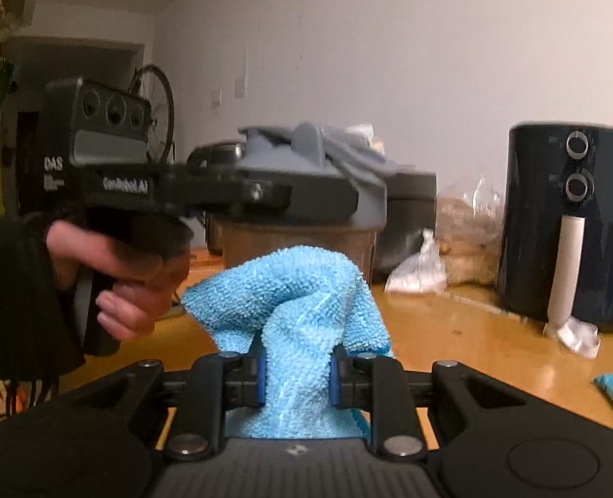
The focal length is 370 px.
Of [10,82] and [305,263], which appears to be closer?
[305,263]

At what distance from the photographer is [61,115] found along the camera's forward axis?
0.160 metres

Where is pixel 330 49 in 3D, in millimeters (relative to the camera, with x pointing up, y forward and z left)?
(739, 1213, -95)

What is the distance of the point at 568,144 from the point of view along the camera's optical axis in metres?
0.379

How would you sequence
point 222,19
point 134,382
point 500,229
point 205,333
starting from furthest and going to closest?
point 222,19
point 500,229
point 205,333
point 134,382

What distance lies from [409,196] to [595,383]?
1.437ft

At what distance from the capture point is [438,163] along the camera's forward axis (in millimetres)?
989

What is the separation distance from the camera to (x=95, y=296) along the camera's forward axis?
0.210 metres

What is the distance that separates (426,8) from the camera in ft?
3.016

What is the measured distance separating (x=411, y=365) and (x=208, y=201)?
11.39 inches

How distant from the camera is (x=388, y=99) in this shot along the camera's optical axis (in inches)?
42.57

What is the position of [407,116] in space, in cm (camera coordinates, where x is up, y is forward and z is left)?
(40.3, 103.9, -31.0)

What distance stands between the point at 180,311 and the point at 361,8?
3.887ft

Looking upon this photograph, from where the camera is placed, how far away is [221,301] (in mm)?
122

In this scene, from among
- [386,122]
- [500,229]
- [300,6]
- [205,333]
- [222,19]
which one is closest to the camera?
[205,333]

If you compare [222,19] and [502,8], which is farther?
[222,19]

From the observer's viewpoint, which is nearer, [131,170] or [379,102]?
[131,170]

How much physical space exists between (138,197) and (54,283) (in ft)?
0.423

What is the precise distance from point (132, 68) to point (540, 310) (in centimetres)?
305.8

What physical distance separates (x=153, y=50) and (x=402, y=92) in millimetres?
2266

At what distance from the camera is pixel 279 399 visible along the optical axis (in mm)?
98

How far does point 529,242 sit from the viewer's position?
0.450 m

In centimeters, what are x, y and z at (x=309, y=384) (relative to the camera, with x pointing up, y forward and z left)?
(-3.9, 10.1, -0.1)
